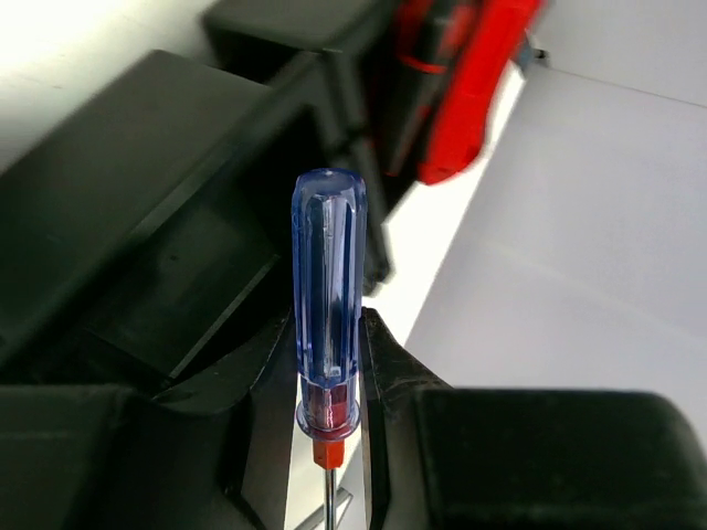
> Camera-to-point (610, 269) range? I need it in mm.
552 mm
> Could you estimate how far point (323, 434) is from the camera? I need it in mm.
152 mm
> At what distance from the camera does point (384, 24) appear? I need it in mm.
138 mm
> What is the distance between the camera and point (33, 46)? I need it in mm.
132 mm
> Compute the depth of point (682, 251) in camera coordinates. I need it in mm.
513 mm
> What distance separates point (610, 269) from point (516, 353)? I need it in mm.
166 mm
